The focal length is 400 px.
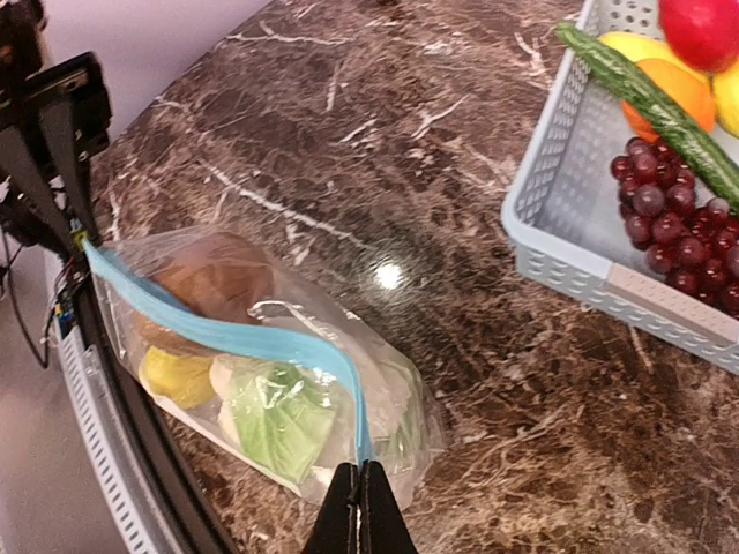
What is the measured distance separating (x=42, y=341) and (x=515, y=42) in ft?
2.29

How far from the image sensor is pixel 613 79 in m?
0.20

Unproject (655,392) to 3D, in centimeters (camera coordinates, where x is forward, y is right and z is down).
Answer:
(20.1, 19.4, 7.5)

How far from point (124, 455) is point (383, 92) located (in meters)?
0.45

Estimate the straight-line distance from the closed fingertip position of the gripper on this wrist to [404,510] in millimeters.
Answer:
172

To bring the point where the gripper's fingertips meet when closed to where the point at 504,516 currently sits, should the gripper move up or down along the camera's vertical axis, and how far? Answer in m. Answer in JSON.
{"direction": "down", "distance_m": 0.099}

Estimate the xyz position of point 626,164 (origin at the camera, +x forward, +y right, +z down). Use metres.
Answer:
(0.229, 0.190, -0.081)

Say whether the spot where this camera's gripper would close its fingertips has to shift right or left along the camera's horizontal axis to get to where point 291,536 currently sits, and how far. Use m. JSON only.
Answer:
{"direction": "left", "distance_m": 0.049}

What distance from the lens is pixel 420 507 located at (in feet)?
0.74

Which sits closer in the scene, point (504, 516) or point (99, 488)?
point (504, 516)

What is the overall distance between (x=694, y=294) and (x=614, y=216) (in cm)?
9.0

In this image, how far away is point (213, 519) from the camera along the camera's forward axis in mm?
266

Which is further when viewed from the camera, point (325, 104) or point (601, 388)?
point (325, 104)

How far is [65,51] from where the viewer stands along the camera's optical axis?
0.45 m

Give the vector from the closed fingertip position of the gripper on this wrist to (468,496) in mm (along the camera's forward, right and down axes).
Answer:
(127, 70, 88)

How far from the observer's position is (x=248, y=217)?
1.227 ft

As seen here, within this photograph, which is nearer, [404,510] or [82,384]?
[404,510]

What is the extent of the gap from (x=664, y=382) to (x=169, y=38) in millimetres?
809

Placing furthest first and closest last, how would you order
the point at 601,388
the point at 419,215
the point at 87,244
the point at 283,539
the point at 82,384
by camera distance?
the point at 82,384, the point at 419,215, the point at 283,539, the point at 601,388, the point at 87,244

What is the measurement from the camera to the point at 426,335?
272 mm

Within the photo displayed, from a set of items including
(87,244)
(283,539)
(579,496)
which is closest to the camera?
(87,244)

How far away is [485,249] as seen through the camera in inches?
11.06

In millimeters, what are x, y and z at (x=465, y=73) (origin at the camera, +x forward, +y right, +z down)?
(356, 109, -208)

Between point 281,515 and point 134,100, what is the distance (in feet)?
2.27

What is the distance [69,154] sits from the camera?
0.15m

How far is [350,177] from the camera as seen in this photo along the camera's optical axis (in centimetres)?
35.0

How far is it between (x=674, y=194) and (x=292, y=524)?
345 mm
